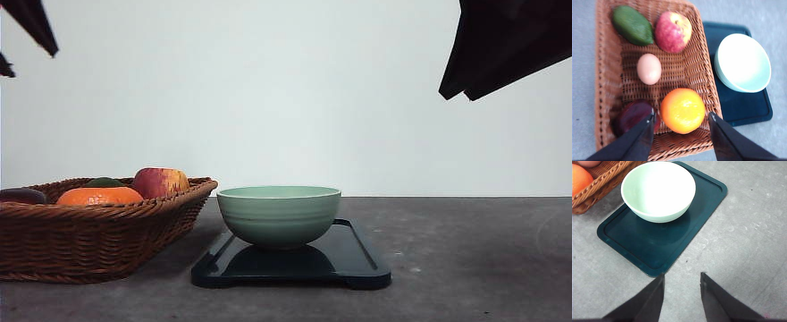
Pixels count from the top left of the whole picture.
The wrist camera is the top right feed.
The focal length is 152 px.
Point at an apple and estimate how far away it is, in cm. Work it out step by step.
Pixel: (673, 32)
Endpoints: (666, 51), (679, 13)
Span in the image = √((679 - 666)² + (51 - 13)²) = 40 px
Physical span ≈ 7.7 cm
Distance from the camera = focal length × physical span / span in the image = 152 × 7.7 / 40 = 29.3 cm
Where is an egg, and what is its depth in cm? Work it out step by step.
Pixel: (649, 69)
Endpoints: (647, 53), (650, 85)
Span in the image = √((650 - 647)² + (85 - 53)²) = 32 px
Physical span ≈ 5.9 cm
Distance from the camera = focal length × physical span / span in the image = 152 × 5.9 / 32 = 28.0 cm
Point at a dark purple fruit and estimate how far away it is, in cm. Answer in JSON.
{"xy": [634, 115], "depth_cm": 21.8}
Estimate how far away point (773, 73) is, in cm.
44.4
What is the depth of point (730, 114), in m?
0.350
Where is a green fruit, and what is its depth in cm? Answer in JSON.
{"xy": [633, 25], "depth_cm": 26.9}
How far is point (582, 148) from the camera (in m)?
0.244
